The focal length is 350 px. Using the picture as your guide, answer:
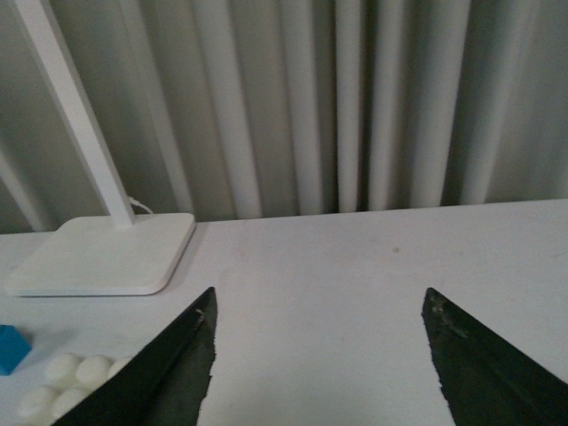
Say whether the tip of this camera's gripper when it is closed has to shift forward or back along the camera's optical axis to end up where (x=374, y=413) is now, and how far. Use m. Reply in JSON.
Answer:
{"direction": "forward", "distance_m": 0.184}

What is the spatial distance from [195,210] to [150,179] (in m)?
0.089

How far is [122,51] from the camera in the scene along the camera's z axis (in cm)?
47.3

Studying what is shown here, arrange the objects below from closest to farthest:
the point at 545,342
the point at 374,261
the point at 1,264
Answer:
the point at 545,342 → the point at 374,261 → the point at 1,264

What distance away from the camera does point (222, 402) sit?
0.301m

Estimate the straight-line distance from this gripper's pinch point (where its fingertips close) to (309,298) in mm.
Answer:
305

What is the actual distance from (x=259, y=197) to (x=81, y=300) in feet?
0.938

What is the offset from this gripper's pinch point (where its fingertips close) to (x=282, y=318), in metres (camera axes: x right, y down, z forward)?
(-0.010, 0.085, 0.276)

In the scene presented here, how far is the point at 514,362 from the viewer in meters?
0.070

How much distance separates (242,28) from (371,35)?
0.539 feet

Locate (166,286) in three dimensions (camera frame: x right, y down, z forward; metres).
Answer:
(-0.145, 0.085, 0.435)

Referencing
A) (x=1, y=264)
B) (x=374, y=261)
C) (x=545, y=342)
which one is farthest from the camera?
(x=1, y=264)

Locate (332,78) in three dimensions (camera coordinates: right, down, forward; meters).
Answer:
(0.066, -0.191, 0.485)

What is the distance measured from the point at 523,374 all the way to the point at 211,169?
1.749ft

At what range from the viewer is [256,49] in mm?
464

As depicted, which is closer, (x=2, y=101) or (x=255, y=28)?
(x=255, y=28)

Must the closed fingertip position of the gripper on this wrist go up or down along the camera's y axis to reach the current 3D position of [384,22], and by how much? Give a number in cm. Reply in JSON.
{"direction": "up", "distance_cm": 25.7}

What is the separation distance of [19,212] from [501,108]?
761 millimetres

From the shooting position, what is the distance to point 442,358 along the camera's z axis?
8.8 centimetres

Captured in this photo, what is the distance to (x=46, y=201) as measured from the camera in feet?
1.980

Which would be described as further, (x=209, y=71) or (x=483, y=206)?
(x=483, y=206)

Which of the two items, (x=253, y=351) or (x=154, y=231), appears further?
(x=154, y=231)

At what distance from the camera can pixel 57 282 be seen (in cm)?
43.1

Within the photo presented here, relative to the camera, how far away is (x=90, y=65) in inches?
19.00

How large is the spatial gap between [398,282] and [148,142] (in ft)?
1.358

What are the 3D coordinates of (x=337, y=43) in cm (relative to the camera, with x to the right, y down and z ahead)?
(6.7, -22.1, 44.5)

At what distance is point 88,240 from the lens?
0.500 m
